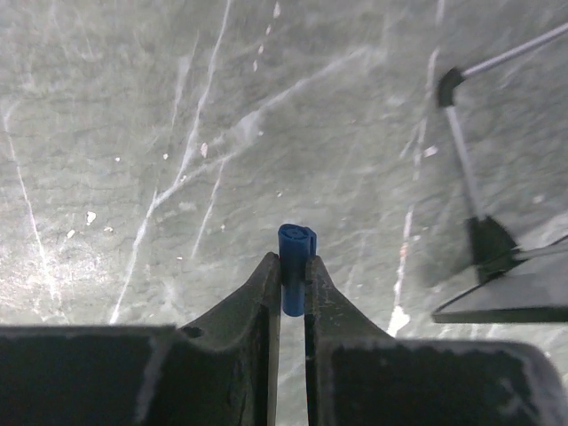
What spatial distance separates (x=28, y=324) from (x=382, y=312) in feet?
0.702

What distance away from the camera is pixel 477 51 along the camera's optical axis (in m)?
0.237

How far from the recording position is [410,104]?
234 millimetres

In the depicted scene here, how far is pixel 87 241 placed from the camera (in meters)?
0.207

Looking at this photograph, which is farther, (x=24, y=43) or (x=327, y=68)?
(x=327, y=68)

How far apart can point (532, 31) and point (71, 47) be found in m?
0.274

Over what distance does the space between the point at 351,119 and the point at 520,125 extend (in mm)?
133

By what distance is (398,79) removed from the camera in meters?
0.228

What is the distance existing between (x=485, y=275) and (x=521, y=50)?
157 mm

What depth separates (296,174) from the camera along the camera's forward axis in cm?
22.7

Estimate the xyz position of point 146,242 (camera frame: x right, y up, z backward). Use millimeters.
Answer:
(-74, -16, -215)

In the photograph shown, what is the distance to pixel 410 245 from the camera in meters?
0.262

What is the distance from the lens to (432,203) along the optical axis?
0.258 metres

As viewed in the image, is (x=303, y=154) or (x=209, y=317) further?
(x=303, y=154)

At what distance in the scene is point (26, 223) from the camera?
197 millimetres

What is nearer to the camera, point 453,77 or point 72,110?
point 72,110

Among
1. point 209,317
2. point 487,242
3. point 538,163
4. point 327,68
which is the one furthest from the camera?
point 538,163

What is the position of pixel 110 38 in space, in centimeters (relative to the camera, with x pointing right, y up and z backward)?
(-8.1, 8.2, -18.6)

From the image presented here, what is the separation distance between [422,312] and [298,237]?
0.188 meters

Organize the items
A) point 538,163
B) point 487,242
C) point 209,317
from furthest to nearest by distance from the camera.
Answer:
point 538,163
point 487,242
point 209,317

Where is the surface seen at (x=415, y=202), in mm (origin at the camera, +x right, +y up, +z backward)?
(90, 7, -254)

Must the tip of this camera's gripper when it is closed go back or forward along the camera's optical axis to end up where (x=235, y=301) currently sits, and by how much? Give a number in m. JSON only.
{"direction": "back", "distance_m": 0.053}

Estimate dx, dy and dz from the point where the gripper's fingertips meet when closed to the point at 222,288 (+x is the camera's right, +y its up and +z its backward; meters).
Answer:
(-0.042, -0.027, -0.084)

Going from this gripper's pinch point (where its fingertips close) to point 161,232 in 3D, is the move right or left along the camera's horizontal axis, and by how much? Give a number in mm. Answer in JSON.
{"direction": "left", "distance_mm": 72}

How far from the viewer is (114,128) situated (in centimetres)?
19.6

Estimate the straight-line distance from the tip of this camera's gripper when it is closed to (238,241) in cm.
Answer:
8.5

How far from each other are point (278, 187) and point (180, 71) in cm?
8.0
